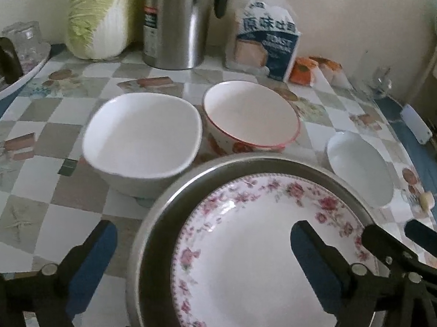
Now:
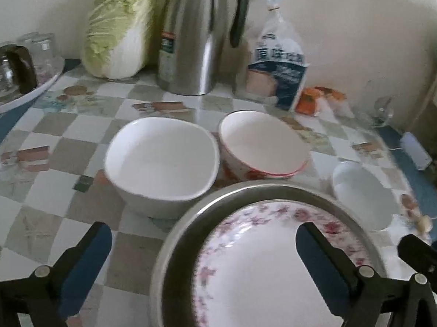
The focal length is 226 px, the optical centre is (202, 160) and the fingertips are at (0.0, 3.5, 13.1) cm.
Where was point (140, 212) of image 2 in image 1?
[124, 192]
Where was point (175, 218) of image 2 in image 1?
[155, 197]
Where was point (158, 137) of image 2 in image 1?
[139, 113]
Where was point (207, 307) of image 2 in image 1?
[190, 293]
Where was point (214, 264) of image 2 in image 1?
[198, 246]
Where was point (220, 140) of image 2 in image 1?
[205, 113]
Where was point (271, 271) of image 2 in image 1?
[262, 251]
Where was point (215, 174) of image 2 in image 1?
[197, 148]
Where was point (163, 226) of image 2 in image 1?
[148, 206]
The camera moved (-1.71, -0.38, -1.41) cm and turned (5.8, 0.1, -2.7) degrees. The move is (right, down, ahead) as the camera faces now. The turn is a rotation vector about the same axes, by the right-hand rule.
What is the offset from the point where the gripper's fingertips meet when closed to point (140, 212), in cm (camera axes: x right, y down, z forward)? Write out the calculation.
In image 1: (124, 192)
Lens distortion: too large to triangulate
Depth ≈ 22.9 cm
Right of the camera ≈ -6.5 cm
Down from the camera ≈ 5.5 cm
Offset = (right, down, depth) - fingertips = (-6.5, 5.5, 22.9) - (0.0, 3.5, 13.1) = (-6.5, 2.0, 9.8) cm
Is that point where the fingertips would close? no
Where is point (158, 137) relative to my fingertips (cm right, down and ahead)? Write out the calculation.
In image 1: (139, 113)
Lens distortion: too large to triangulate
Depth ≈ 26.8 cm
Right of the camera = (x - centre x) · depth / focal length = (158 - 202) · 26.8 / 226 = -5.2 cm
Down from the camera = (y - centre y) · depth / focal length = (137 - 160) · 26.8 / 226 = -2.7 cm
Offset = (right, down, depth) - fingertips = (-5.2, -2.7, 26.8) - (0.0, 3.5, 13.1) = (-5.2, -6.2, 13.7) cm
Is that point where the fingertips would close? no
